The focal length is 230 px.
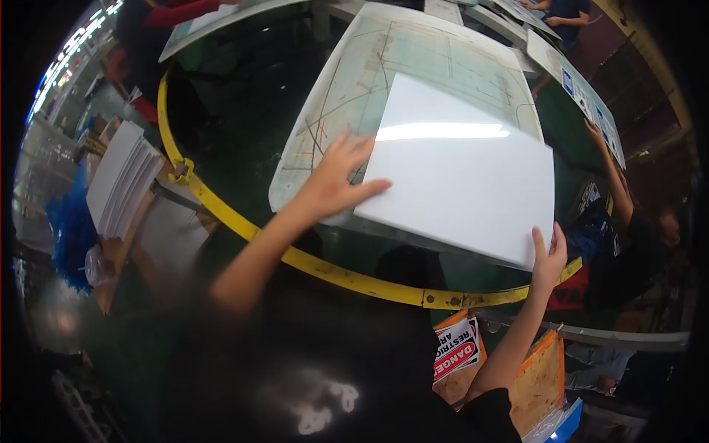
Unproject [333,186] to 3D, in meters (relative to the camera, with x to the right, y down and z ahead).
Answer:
(-0.030, -0.045, 0.257)

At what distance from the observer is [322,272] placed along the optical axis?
0.475 meters

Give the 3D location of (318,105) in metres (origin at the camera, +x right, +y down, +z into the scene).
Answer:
(-0.079, -0.236, 0.395)

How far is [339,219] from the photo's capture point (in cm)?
35.2

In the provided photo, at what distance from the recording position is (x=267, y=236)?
10.23 inches

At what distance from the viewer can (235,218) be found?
0.479 meters

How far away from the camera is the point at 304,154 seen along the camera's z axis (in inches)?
14.60

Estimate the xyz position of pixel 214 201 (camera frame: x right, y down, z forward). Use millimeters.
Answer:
(-368, -60, 491)

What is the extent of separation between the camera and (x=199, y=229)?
977 mm

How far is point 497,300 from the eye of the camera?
0.480 meters

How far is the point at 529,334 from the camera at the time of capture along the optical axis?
0.258 metres

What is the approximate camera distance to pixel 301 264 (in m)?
0.477
